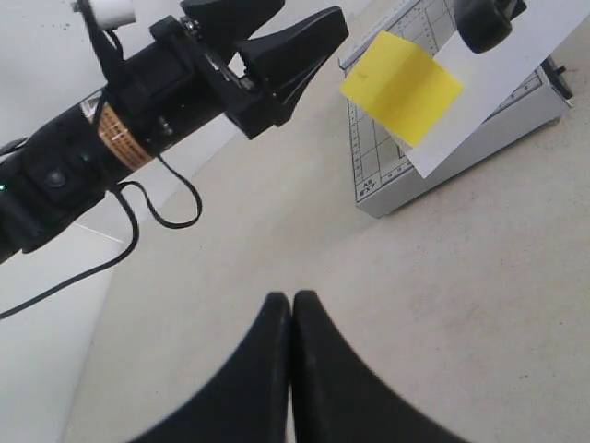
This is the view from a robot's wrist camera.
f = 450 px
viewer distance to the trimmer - not found
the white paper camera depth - 13.3 inches
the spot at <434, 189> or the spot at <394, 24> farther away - the spot at <394, 24>
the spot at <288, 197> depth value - 23.6 inches
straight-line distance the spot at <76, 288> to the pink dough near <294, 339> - not visible
